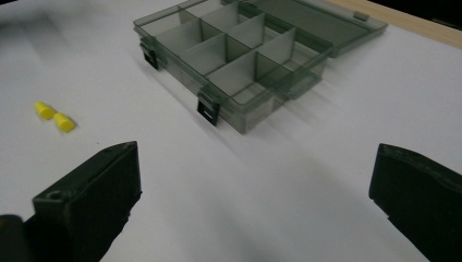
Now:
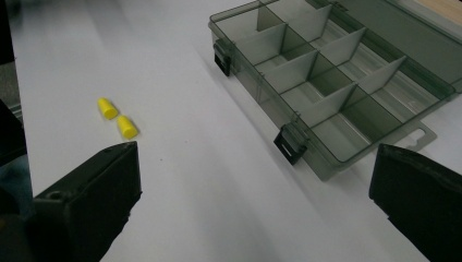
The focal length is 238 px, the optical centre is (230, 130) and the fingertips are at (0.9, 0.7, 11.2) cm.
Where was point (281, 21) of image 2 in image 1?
[195, 17]
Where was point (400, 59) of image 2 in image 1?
[291, 30]
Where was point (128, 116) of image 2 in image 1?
[65, 114]
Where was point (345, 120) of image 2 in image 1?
[258, 85]
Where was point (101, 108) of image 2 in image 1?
[38, 110]
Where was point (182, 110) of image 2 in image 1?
[117, 102]
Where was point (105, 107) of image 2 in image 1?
[40, 108]
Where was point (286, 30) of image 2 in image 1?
[201, 23]
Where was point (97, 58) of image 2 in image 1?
[36, 72]
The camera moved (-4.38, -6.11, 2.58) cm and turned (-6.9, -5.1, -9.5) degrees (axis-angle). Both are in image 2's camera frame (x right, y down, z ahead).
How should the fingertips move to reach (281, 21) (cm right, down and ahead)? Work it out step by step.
Match in image 1: (195, 17)
Lens distortion: small
With the camera's turn undone = (195, 17) rotated by (6.9, 5.1, 9.5) degrees = (237, -22)
Parallax in x = 237 - 281 = -44 px
Pixels from centre = 237 - 230 = 7 px
Depth = (focal length · move right - pixels from centre · move ahead) / parallax = (238 · (-4.38) - 7 · 2.58) / (-44) = (-1042.44 - 18.06) / (-44) = -1060.5 / (-44) = 24.1 cm
Right of the camera ≈ 5.2 cm
Down from the camera ≈ -11.2 cm
Offset = (right, down, depth) - fingertips = (5.2, -11.2, 24.1) - (0.9, 0.7, 11.2) = (4.3, -11.9, 12.9) cm
Between the fingers? no
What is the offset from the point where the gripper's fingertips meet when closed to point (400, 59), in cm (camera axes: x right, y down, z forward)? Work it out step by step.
Match in image 1: (291, 30)
Lens distortion: small
With the camera's turn undone = (291, 30) rotated by (6.9, 5.1, 9.5) degrees = (338, 5)
Parallax in x = 338 - 400 = -62 px
Pixels from centre = 338 - 230 = 108 px
Depth = (focal length · move right - pixels from centre · move ahead) / parallax = (238 · (-4.38) - 108 · 2.58) / (-62) = (-1042.44 - 278.64) / (-62) = -1321.08 / (-62) = 21.3 cm
Right of the camera ≈ 15.4 cm
Down from the camera ≈ -6.5 cm
Offset = (right, down, depth) - fingertips = (15.4, -6.5, 21.3) - (0.9, 0.7, 11.2) = (14.5, -7.2, 10.1) cm
Between the fingers? no
